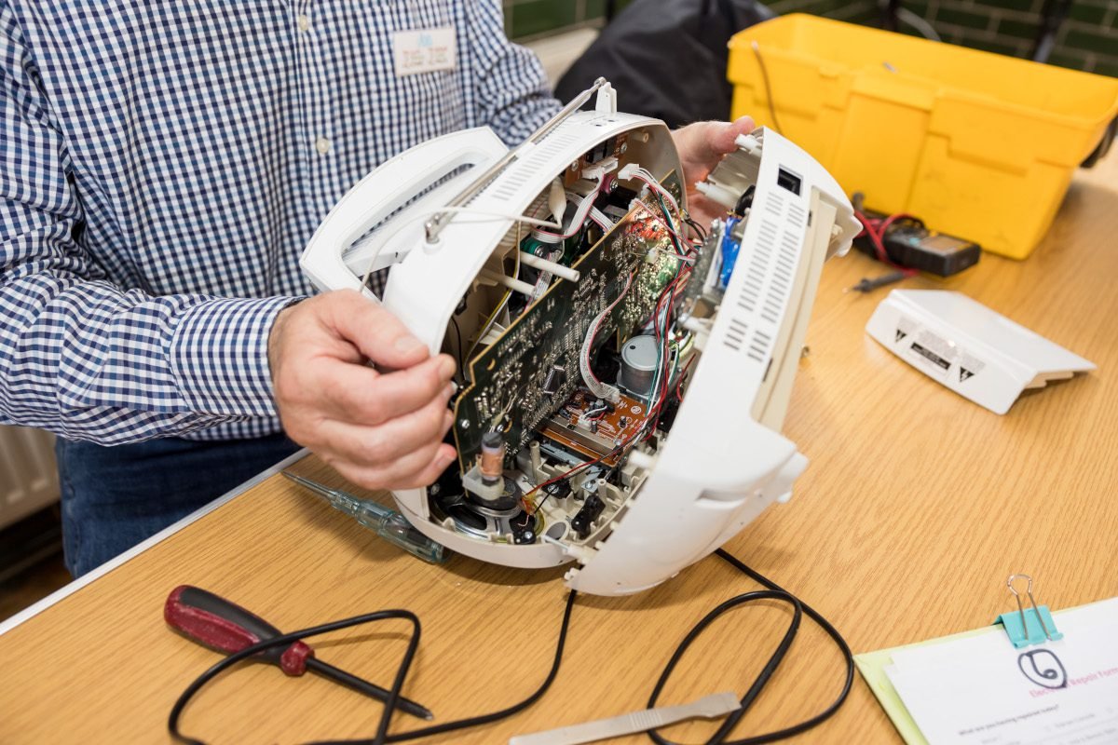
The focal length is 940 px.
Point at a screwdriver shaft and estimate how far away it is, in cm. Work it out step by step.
Position in the image: (365, 687)
Endpoints: (306, 661), (434, 717)
Apparent span = √((434 − 306)² + (717 − 661)²) = 140 px
Actual span ≈ 8.5 cm
Depth = focal length × actual span / apparent span = 940 × 8.5 / 140 = 57.1 cm
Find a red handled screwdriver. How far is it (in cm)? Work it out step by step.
Position in the image: (255, 629)
Endpoints: (168, 600), (431, 716)
Apparent span = √((431 − 168)² + (716 − 600)²) = 287 px
Actual span ≈ 18.0 cm
Depth = focal length × actual span / apparent span = 940 × 18.0 / 287 = 59.0 cm
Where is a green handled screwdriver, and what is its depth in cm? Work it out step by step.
Position in the image: (378, 521)
Endpoints: (281, 471), (446, 558)
Apparent span = √((446 − 281)² + (558 − 471)²) = 187 px
Actual span ≈ 13.0 cm
Depth = focal length × actual span / apparent span = 940 × 13.0 / 187 = 65.3 cm
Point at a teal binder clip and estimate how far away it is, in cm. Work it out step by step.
Position in the image: (1028, 621)
Endpoints: (1010, 575), (1038, 643)
Apparent span = √((1038 − 1010)² + (643 − 575)²) = 74 px
Actual span ≈ 5.0 cm
Depth = focal length × actual span / apparent span = 940 × 5.0 / 74 = 63.5 cm
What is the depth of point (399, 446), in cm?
54.2
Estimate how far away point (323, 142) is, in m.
0.861
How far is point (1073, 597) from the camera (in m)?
0.665
